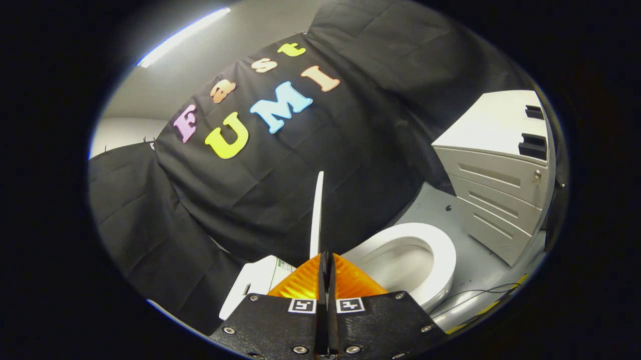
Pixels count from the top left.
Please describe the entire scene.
A gripper with orange fingers is positioned before a white toilet on a grey floor, and a white drawer cabinet stands to the right. Black fabric covers the background and carries colorful letters. A bright light is visible overhead at the upper left.
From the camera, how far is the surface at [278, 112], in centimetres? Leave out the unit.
96.1
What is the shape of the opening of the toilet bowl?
The opening of the toilet bowl is oval.
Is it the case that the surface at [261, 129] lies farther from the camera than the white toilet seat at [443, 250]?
yes
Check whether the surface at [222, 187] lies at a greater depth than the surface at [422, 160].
no
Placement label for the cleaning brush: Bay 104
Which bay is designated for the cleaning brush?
Bay 104
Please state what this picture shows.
The picture shows a fisheye view of a gripper in front of a white toilet, with black fabric hung behind it.
